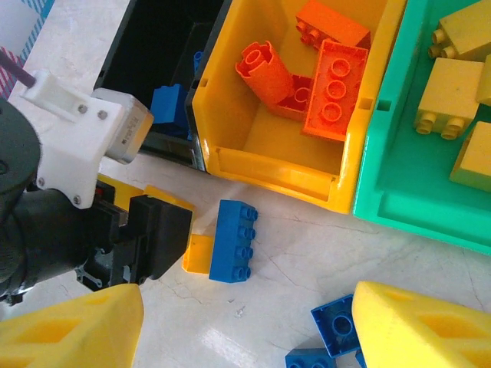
Operator: As seen from the camera, a string stretched from the blue brick at (314, 354) to the gripper would run in which direction, right or left?
[A] right [B] left
Robot: B
Operator: If you numbered the blue brick at (314, 354) and the blue lego at (235, 233) from right to left, which would get number 1: the blue brick at (314, 354) or the blue lego at (235, 233)?
[A] the blue lego [B] the blue brick
Robot: B
